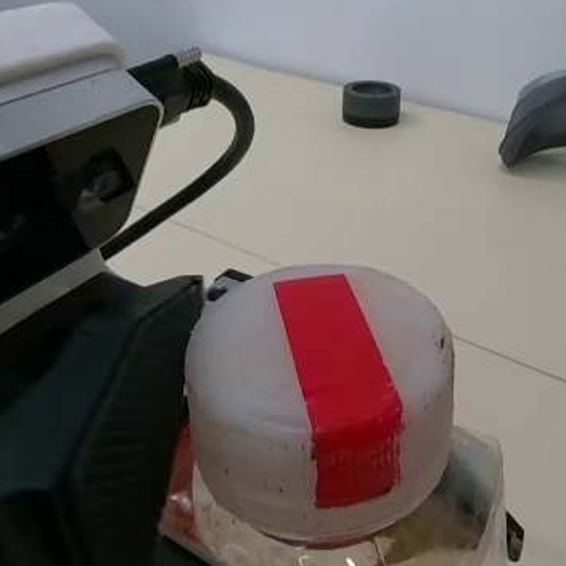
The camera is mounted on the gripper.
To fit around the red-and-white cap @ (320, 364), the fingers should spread 4cm.
